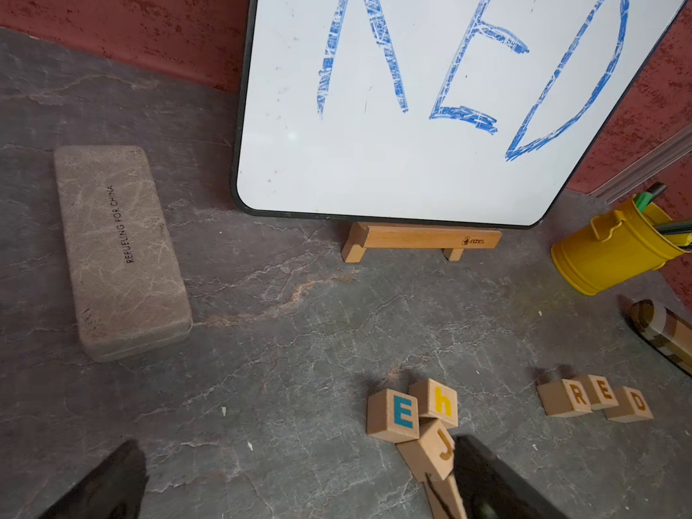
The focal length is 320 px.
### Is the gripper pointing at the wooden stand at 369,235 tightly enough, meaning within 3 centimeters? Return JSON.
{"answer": false}

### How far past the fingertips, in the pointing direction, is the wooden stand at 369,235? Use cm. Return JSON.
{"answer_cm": 21.1}

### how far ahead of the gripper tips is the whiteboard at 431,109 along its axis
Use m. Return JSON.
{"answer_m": 0.234}

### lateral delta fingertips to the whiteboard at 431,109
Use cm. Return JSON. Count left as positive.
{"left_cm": -11.2}

